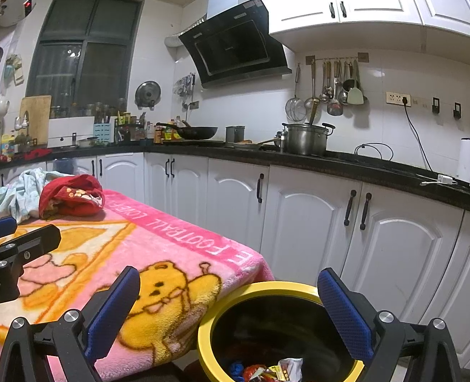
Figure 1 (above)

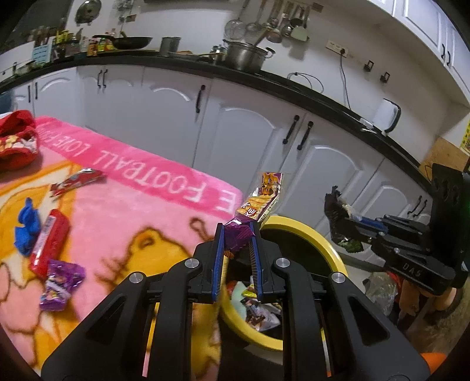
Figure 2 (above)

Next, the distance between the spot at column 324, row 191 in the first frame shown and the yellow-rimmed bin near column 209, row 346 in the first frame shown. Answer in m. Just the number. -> 0.654
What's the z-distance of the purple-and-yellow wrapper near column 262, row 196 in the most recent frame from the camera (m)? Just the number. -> 0.144
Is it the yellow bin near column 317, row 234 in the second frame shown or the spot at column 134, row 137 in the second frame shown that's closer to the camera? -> yellow bin near column 317, row 234 in the second frame shown
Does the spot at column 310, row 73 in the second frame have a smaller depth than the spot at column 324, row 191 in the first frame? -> no
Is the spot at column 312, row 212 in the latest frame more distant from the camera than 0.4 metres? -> yes
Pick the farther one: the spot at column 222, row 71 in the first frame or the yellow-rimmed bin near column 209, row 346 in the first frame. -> spot at column 222, row 71 in the first frame
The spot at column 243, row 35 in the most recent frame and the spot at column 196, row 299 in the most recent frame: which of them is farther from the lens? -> spot at column 243, row 35 in the most recent frame
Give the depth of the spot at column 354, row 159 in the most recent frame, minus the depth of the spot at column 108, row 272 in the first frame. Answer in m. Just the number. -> 0.312
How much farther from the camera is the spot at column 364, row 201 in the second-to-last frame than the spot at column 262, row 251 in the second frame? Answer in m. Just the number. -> 0.557
